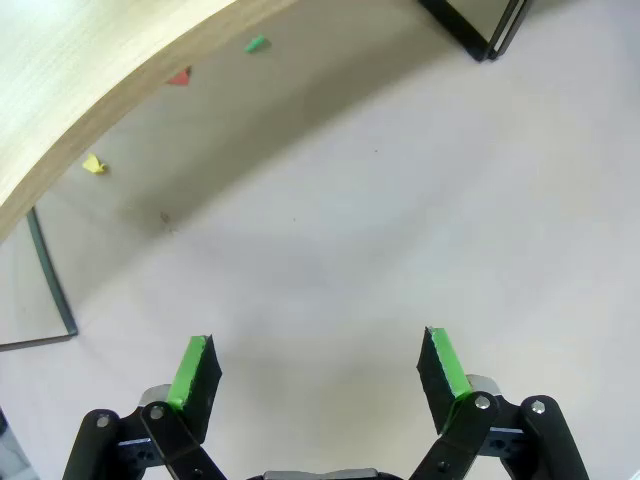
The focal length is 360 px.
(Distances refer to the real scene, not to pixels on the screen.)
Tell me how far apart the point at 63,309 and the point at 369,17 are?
1.150 feet

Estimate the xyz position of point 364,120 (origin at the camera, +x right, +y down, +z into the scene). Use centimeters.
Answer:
(3.0, -8.7, 24.1)

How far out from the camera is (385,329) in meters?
0.23

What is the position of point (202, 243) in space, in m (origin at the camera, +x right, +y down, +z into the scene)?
(-0.083, -0.002, 0.245)

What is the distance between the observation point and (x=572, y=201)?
22.2 cm

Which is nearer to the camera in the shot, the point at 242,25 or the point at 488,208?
the point at 242,25

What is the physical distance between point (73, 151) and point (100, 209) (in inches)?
7.30

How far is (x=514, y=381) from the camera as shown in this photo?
217 mm

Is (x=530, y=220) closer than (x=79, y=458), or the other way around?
(x=79, y=458)

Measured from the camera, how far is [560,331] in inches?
8.50

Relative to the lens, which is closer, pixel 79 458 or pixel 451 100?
pixel 79 458

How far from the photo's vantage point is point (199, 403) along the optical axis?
0.11 metres

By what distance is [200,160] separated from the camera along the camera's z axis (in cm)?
25.0

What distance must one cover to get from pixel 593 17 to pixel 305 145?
0.32 m

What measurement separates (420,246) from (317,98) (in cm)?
12.6

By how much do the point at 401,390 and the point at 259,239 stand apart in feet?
0.46

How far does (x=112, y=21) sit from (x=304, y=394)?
23.1 centimetres

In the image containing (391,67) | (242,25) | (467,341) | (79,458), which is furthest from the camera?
(391,67)

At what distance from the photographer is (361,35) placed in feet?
0.81

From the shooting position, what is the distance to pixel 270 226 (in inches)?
9.50

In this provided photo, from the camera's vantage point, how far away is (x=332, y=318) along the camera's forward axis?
0.23 metres

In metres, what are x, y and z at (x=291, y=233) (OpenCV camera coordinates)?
(-0.020, -0.008, 0.240)

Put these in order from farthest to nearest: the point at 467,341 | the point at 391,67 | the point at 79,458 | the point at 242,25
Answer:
the point at 391,67 > the point at 467,341 > the point at 242,25 > the point at 79,458
